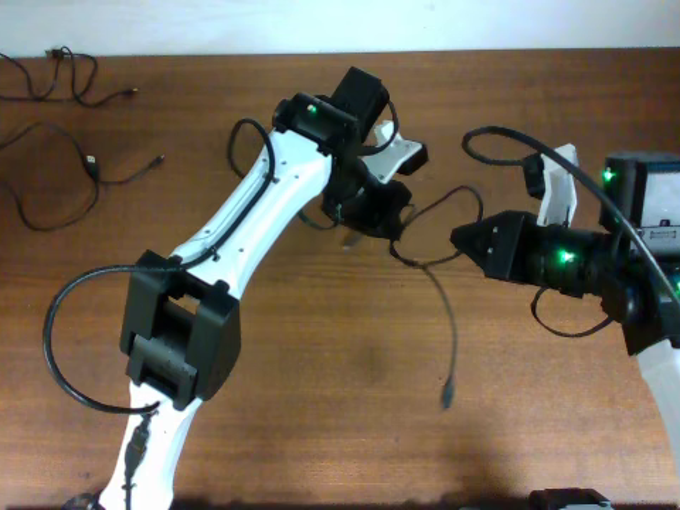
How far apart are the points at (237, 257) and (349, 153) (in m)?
0.170
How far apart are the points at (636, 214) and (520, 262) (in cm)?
11.1
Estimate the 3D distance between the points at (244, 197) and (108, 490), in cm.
34.3
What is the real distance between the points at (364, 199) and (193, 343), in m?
0.298
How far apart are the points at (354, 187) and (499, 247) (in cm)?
17.5
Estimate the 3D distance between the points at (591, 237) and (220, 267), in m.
0.323
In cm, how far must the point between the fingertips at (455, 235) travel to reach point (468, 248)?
2.7
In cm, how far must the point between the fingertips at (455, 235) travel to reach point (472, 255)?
3.7
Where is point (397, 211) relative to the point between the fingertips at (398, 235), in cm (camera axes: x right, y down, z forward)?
-0.8, -2.9, -3.8
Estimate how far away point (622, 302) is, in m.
0.477
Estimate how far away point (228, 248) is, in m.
0.539
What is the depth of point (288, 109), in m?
0.621
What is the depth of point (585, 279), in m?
0.560
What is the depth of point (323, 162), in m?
0.597
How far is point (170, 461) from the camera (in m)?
0.648
